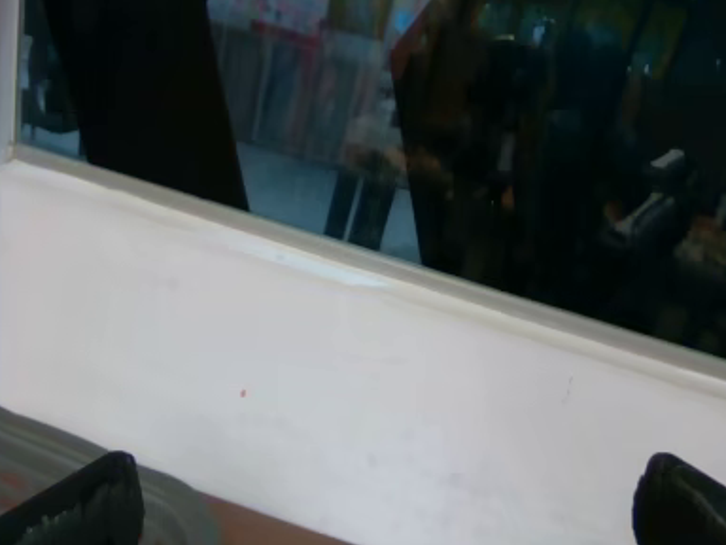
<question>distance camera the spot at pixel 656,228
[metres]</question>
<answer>That's 0.635 m.</answer>
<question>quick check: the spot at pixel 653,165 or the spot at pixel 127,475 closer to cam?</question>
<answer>That's the spot at pixel 127,475.</answer>
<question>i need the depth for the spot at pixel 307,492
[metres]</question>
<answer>The camera is 0.789 m from the spot at pixel 307,492.</answer>
